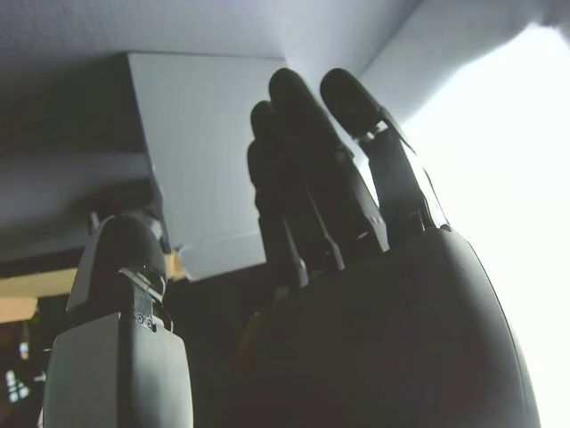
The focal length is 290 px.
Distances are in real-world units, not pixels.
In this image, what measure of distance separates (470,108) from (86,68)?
12.74 inches

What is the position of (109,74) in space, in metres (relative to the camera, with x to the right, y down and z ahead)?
(-0.170, -0.134, 0.253)

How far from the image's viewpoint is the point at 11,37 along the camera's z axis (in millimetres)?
195

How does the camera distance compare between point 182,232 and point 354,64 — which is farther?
point 354,64

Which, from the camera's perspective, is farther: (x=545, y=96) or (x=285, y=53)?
(x=285, y=53)

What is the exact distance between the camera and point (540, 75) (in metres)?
0.20

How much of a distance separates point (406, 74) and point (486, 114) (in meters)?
0.10

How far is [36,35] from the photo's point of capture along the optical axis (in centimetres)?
20.0

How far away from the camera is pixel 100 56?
0.23 m

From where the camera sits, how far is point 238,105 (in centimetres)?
26.3

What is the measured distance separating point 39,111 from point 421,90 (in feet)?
1.20

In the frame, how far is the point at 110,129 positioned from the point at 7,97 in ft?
0.31

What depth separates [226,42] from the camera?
25.7cm

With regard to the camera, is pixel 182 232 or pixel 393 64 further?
pixel 393 64

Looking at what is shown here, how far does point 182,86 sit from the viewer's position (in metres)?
0.25

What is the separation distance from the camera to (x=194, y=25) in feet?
0.76

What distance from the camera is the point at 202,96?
25.1 cm

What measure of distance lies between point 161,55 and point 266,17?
94 millimetres

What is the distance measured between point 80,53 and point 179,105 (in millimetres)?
82

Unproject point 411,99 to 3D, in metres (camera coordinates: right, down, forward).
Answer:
(0.109, -0.131, 0.301)

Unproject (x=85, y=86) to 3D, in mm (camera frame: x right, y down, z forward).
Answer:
(-197, -126, 259)
